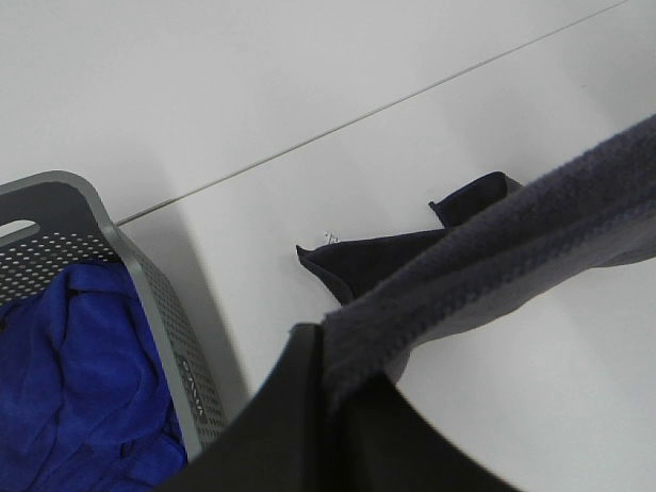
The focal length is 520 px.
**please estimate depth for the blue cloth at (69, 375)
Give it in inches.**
18in

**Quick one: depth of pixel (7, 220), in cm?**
44cm

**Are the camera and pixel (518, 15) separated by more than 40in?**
no

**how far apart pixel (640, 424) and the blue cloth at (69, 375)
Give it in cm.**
51cm

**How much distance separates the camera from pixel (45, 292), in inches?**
20in

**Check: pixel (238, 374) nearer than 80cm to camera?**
yes

